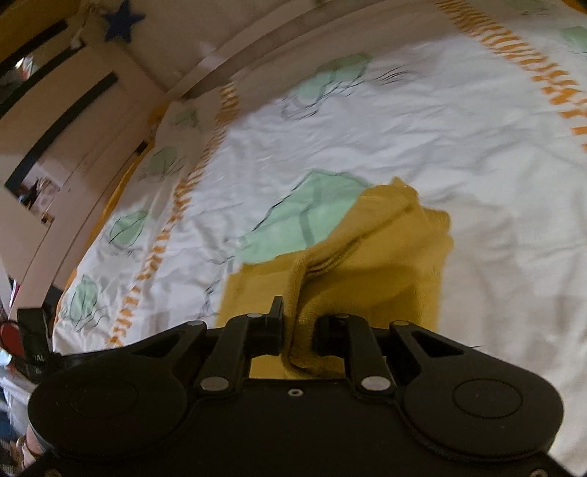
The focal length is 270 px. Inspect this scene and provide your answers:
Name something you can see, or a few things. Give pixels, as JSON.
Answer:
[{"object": "mustard-yellow knit garment", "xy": [367, 264]}]

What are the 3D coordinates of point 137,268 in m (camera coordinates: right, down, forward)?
(-0.409, 0.071, 0.618)

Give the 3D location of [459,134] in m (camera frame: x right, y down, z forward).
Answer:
(0.201, -0.132, 0.278)

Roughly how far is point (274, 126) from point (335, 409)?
2.125ft

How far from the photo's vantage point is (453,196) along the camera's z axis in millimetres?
240

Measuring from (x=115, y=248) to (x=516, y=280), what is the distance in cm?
86.1

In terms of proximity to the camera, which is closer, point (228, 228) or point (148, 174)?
point (228, 228)

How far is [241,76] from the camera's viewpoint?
91.9 centimetres

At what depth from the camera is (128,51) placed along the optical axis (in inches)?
36.11

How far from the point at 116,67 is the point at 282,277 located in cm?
133.1

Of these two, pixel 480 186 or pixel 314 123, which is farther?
pixel 314 123

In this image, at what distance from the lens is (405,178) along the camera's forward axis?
0.29 metres

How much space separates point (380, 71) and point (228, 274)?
0.50m

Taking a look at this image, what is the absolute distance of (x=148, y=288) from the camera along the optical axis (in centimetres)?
50.8

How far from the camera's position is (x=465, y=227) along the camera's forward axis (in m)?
0.22

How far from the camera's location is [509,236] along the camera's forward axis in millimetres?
186

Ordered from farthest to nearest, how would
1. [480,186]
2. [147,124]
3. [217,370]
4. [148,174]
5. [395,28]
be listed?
[147,124] → [148,174] → [395,28] → [480,186] → [217,370]

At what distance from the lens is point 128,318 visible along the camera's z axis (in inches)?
19.27
